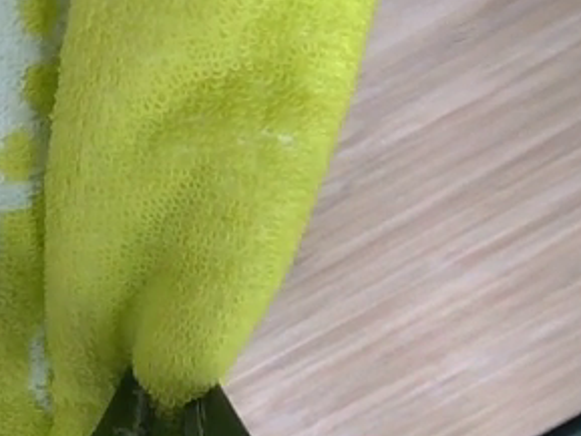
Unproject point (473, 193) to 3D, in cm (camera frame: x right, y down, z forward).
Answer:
(3.8, -0.5, 17.1)

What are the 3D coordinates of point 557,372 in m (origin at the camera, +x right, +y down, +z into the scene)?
(0.067, 0.039, 0.205)

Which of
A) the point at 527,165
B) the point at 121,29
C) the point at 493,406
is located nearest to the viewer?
the point at 121,29

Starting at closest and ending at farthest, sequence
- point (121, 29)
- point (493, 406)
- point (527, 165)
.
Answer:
point (121, 29) → point (527, 165) → point (493, 406)

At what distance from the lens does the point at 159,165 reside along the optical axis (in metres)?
0.122

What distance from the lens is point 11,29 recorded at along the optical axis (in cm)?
11.9

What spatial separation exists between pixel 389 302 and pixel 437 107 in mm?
43

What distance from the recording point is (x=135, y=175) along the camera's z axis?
0.122 metres

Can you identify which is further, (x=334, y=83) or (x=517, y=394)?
(x=517, y=394)

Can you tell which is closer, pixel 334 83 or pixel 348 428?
pixel 334 83

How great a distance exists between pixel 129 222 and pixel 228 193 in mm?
16

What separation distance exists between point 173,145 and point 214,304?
0.084 ft

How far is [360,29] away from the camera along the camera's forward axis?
0.122 m

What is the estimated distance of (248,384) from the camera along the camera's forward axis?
171 millimetres

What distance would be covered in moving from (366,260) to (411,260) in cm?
1.1

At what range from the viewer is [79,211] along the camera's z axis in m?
0.123

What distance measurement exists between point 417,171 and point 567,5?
0.041m

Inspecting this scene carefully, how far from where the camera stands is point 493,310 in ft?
0.617

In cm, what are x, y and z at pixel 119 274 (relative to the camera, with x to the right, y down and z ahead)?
(-2.8, 0.9, 12.6)

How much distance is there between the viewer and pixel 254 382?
172 mm

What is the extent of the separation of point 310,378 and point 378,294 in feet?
0.080

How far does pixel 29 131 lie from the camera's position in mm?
126
